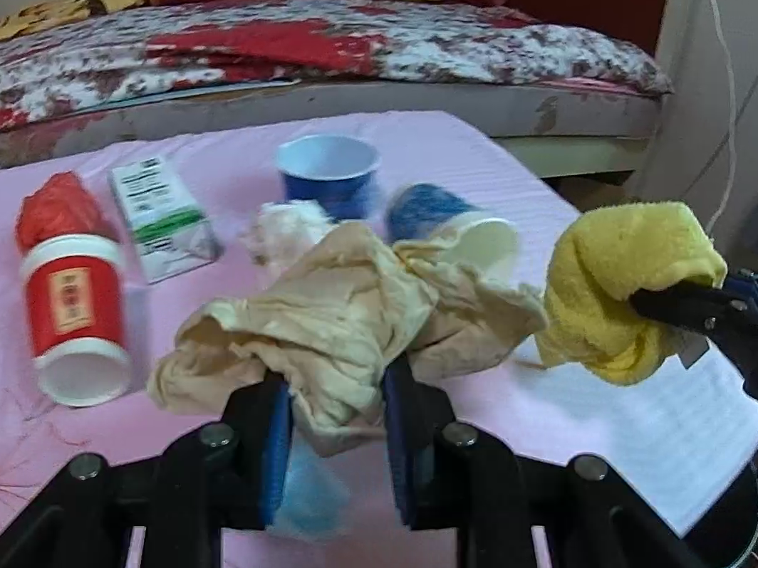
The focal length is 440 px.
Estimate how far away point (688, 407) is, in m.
0.20
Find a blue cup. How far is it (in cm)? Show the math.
Pixel: (343, 186)
Edges: (278, 170), (374, 182)
Size in the image = sqrt((374 - 278)^2 + (182 - 170)^2) = 97 px
Real size ≈ 7.3 cm
Depth = focal length * real size / size in the image = 440 * 7.3 / 97 = 33.1 cm
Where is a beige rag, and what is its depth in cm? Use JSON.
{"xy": [390, 302], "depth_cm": 11.4}
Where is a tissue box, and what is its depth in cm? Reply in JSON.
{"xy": [169, 228], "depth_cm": 28.0}
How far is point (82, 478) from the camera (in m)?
0.06
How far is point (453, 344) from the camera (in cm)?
12.5
